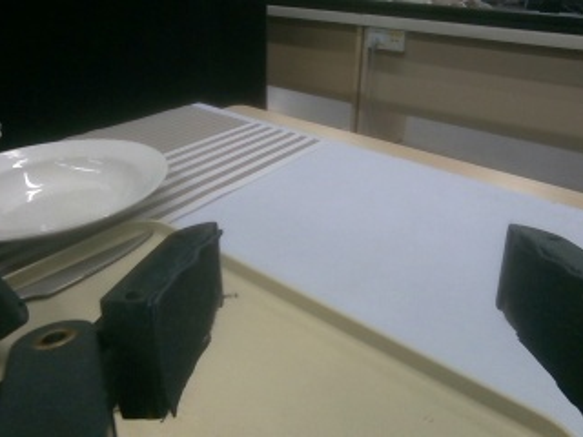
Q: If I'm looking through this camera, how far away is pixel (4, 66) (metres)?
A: 0.563 m.
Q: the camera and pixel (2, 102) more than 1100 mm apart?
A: No.
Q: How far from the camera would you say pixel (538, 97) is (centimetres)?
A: 131.1 cm.
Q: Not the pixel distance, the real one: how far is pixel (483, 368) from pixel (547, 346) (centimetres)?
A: 18.9 cm.
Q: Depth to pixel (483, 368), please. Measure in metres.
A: 0.242 m.
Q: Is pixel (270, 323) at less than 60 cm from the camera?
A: Yes.
